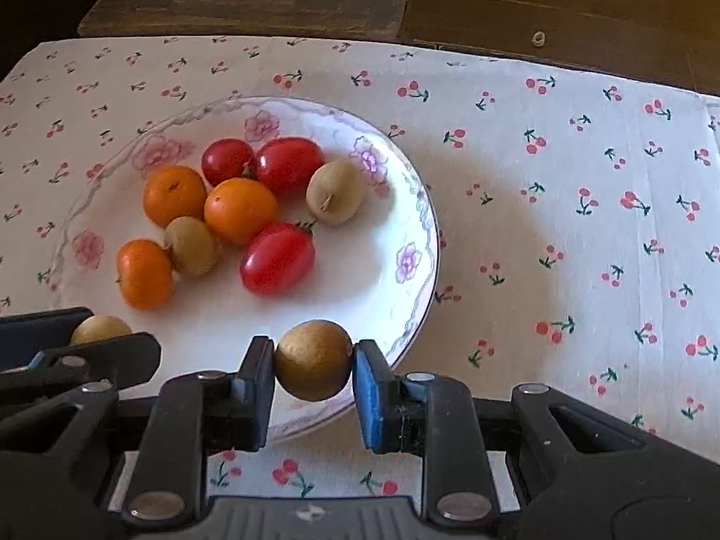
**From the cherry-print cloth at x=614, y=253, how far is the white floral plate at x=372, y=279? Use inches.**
5.0 in.

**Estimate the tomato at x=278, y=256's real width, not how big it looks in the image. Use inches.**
1.5 in.

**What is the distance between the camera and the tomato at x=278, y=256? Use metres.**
0.233 m.

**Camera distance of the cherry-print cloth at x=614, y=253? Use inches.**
9.2 in.

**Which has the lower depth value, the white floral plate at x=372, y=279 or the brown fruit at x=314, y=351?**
The brown fruit.

